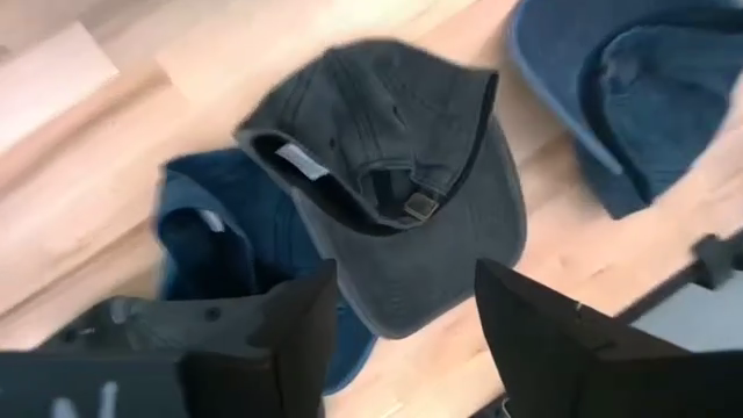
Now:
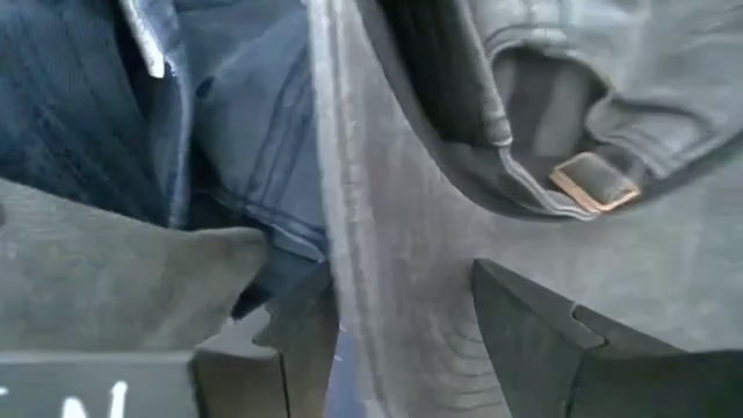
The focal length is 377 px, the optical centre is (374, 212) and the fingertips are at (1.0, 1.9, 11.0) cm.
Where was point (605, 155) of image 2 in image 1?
[422, 192]
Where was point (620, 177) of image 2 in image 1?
[430, 200]
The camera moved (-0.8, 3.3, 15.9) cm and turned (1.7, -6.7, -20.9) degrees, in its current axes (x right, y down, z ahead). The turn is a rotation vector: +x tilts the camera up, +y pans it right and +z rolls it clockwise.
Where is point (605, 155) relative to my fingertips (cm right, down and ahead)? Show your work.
In image 1: (422, 192)
Lens distortion: small
Corrected for the turn = (422, 192) rotated by (-1.7, 6.7, 20.9) degrees = (469, 230)
Disparity in x = 469 - 605 = -136 px
Pixels from centre = 469 - 374 = 95 px
Depth = (focal length · move right - pixels from centre · move ahead) / disparity = (377 · (-0.8) - 95 · 15.9) / (-136) = (-301.6 - 1510.5) / (-136) = -1812.1 / (-136) = 13.3 cm
Right of the camera = (x - centre x) · depth / focal length = (605 - 374) · 13.3 / 377 = 8.1 cm
Down from the camera = (y - centre y) · depth / focal length = (155 - 212) · 13.3 / 377 = -2.0 cm
From the fingertips = (right, down, depth) - fingertips = (8.1, -2.0, 13.3) - (1.0, 1.9, 11.0) = (7.1, -3.9, 2.3) cm
Between the fingers? no
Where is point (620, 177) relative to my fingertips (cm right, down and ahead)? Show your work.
In image 1: (430, 200)
Lens distortion: small
Corrected for the turn = (430, 200) rotated by (-1.7, 6.7, 20.9) degrees = (474, 240)
Disparity in x = 474 - 620 = -146 px
Pixels from centre = 474 - 374 = 100 px
Depth = (focal length · move right - pixels from centre · move ahead) / disparity = (377 · (-0.8) - 100 · 15.9) / (-146) = (-301.6 - 1590) / (-146) = -1891.6 / (-146) = 13.0 cm
Right of the camera = (x - centre x) · depth / focal length = (620 - 374) · 13.0 / 377 = 8.5 cm
Down from the camera = (y - centre y) · depth / focal length = (177 - 212) · 13.0 / 377 = -1.2 cm
From the fingertips = (right, down, depth) - fingertips = (8.5, -1.2, 13.0) - (1.0, 1.9, 11.0) = (7.5, -3.1, 2.0) cm
Between the fingers? no
